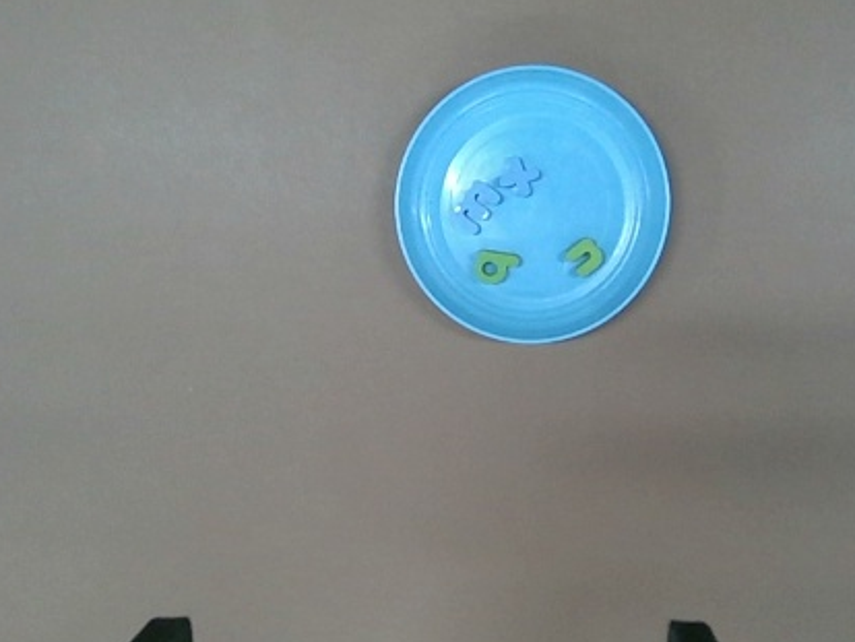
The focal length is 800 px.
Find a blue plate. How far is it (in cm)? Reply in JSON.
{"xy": [535, 184], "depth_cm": 59.7}
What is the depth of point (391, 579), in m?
0.663
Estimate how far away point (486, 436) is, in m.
0.639
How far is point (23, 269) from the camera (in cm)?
62.9
